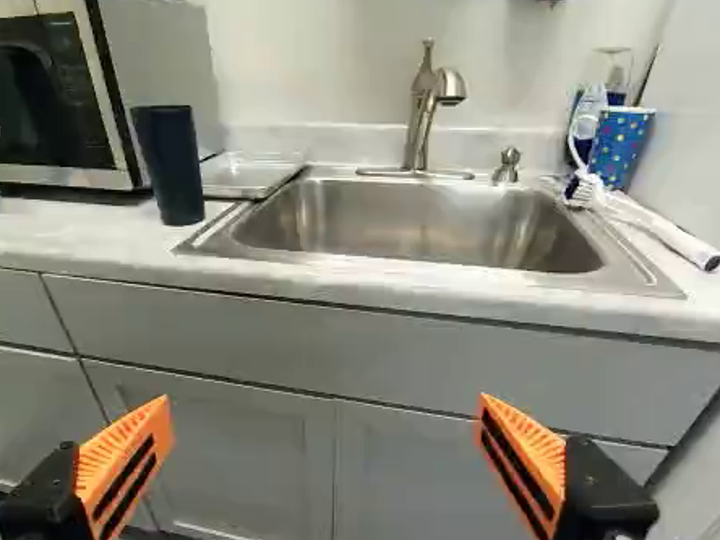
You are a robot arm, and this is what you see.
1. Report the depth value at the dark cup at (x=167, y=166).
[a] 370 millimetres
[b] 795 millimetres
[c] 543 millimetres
c
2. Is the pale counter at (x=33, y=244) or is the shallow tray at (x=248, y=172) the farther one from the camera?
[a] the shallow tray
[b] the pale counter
a
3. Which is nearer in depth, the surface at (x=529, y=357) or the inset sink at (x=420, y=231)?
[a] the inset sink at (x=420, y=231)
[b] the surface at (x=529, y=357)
b
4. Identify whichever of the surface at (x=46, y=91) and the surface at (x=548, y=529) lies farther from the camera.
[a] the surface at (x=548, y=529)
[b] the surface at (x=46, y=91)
b
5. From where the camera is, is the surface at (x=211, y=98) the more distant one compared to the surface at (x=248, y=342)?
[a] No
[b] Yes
b
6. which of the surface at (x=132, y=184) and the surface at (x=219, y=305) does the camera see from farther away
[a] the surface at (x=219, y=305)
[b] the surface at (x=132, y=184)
b
